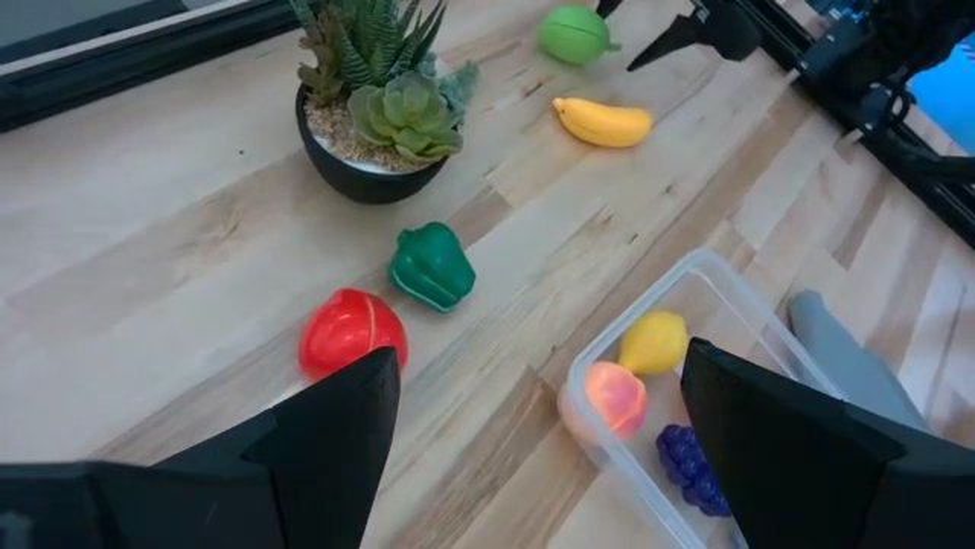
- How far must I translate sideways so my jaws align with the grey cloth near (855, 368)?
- 30.4 cm to the right or so.
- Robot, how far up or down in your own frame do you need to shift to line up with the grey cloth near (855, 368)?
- It's 16.1 cm down.
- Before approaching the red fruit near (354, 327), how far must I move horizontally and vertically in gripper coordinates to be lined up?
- It's 8.4 cm to the left and 5.8 cm down in the gripper's frame.
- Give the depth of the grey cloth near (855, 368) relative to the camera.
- 42.3 cm.
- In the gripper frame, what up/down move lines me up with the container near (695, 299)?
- You'd move 10.4 cm down.
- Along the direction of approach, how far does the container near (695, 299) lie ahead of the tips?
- The container near (695, 299): 29.4 cm.
